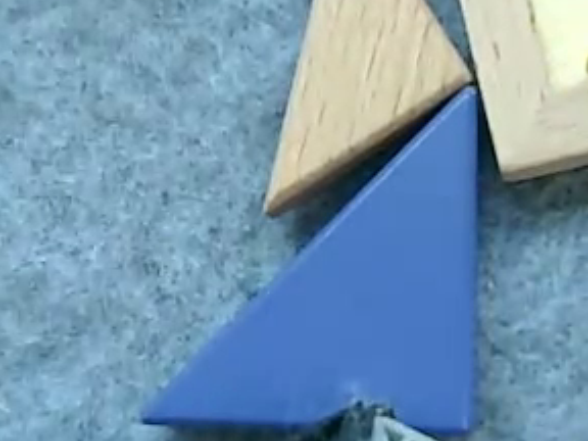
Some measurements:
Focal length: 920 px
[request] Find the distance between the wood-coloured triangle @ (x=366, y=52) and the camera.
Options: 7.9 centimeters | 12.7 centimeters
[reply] 12.7 centimeters
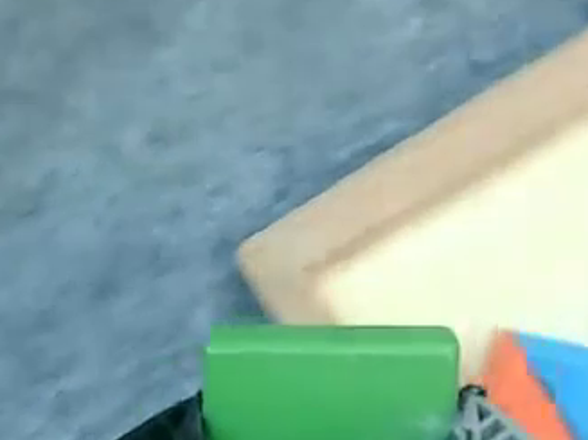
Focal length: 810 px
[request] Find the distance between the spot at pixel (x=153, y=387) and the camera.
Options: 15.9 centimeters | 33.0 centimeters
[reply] 15.9 centimeters
